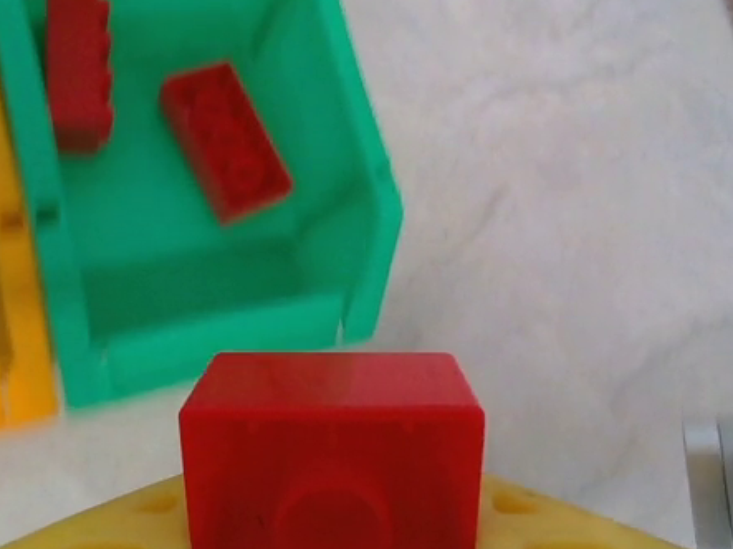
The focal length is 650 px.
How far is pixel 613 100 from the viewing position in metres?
0.403

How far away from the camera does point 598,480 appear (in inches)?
13.27

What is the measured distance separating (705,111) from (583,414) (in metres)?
0.232

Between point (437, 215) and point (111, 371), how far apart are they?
181 mm

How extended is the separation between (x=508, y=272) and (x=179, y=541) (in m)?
0.292

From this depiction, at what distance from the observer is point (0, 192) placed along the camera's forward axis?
0.582 feet

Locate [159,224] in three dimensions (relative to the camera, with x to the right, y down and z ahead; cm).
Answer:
(-8.7, -2.1, 27.0)

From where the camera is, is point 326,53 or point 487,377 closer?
point 326,53

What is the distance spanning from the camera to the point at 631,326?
36.9 cm

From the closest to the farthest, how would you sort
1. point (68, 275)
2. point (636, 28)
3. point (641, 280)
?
point (68, 275) < point (641, 280) < point (636, 28)

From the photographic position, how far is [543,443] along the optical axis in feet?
1.078

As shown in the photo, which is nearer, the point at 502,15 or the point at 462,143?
the point at 462,143

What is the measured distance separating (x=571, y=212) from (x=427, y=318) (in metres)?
0.115

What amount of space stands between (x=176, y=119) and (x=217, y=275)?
6.8 centimetres

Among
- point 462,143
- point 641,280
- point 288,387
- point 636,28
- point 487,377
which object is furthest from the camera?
point 636,28

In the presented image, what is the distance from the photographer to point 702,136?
430 millimetres

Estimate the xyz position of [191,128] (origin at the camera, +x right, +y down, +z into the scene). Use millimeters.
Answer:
(-72, -60, 262)

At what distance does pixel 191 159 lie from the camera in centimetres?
27.2

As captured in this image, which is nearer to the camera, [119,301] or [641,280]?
[119,301]

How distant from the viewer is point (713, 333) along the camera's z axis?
394 millimetres

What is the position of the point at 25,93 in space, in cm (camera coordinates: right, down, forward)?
(-10.1, -5.4, 18.4)

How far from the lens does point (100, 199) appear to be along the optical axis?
0.856 ft

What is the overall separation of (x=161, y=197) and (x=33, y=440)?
4.27 inches
